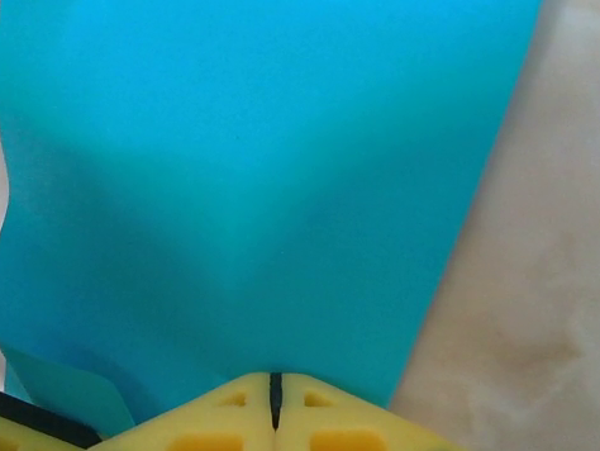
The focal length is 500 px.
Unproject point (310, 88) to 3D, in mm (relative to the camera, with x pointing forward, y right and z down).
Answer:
(74, 2, -20)

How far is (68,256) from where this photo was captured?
0.109 m

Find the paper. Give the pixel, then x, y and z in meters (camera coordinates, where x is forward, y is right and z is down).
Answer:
[275,94], at (0.076, -0.004, -0.020)

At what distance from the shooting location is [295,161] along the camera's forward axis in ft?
0.255

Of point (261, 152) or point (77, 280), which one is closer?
point (261, 152)

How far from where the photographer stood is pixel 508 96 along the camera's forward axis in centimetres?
6.5

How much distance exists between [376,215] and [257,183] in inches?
0.79

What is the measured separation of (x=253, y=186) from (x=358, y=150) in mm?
19

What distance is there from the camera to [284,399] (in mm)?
80

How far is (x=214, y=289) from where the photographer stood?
0.302 ft

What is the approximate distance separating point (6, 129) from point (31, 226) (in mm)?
22

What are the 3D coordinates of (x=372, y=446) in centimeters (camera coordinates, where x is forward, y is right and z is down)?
(7.1, 1.0, 3.1)

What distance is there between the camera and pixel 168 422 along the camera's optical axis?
0.072 m

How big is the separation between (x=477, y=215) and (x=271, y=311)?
1.50 inches

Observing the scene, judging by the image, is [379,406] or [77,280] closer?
[379,406]

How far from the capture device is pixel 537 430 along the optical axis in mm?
77

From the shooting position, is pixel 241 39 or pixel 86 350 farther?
pixel 86 350

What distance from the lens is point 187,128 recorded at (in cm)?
8.5
